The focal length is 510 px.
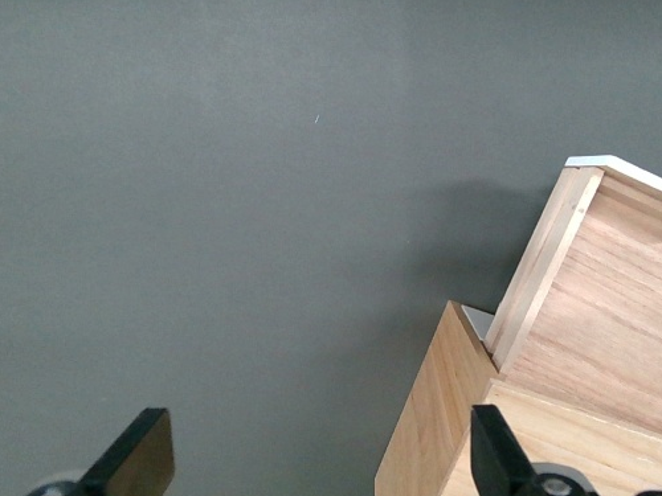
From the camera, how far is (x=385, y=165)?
56.6cm

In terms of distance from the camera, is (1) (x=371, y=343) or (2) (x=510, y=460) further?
(1) (x=371, y=343)

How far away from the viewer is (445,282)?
591 millimetres

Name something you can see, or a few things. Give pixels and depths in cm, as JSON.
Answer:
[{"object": "drawer", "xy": [644, 307], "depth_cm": 47.0}]

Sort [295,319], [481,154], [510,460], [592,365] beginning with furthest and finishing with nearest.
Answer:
[295,319]
[481,154]
[592,365]
[510,460]

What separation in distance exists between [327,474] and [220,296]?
269 mm

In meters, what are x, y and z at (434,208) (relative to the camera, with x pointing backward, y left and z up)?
(-0.573, -0.117, 0.045)

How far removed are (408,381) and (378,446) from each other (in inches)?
3.84

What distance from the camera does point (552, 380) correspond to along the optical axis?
0.485 m

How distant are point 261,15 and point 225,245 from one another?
0.253 meters

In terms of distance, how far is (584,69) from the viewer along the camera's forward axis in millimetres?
528

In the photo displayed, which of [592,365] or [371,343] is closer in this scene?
[592,365]

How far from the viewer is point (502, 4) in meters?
0.520

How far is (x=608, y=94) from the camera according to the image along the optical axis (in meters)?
0.532

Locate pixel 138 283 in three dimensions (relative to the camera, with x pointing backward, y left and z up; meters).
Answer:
(-0.617, 0.227, -0.042)

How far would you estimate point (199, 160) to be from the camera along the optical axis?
0.579 meters

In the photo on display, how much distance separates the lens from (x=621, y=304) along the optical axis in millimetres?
471

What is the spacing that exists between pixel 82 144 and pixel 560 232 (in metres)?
0.507
